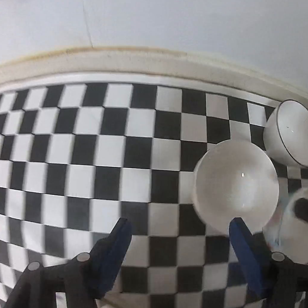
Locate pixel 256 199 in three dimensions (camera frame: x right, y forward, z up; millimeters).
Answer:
(136, 212, -59)

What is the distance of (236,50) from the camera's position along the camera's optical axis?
0.219m

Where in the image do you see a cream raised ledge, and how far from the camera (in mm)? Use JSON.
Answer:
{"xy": [149, 55], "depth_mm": 256}

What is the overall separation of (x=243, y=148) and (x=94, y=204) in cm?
21.0

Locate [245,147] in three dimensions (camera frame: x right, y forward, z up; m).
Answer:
(0.119, 0.218, 0.010)

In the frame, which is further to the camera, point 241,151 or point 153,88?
point 153,88

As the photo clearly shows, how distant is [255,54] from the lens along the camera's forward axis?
21.6 centimetres

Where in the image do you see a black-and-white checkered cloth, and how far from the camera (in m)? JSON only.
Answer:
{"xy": [59, 163], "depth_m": 0.241}

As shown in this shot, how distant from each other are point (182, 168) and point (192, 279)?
16.0 cm

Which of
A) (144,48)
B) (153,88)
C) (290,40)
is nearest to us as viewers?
(290,40)

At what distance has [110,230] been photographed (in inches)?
8.74

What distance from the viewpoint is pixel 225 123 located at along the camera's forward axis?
276mm

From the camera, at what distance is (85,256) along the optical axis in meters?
0.072

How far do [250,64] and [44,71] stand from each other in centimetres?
35.5

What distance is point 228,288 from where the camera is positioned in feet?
0.668

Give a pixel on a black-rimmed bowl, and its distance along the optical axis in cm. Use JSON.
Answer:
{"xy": [292, 134], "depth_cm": 26.8}

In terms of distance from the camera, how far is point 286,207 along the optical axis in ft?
0.608

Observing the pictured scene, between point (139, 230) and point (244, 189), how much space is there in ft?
0.496

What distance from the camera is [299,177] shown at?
0.859ft
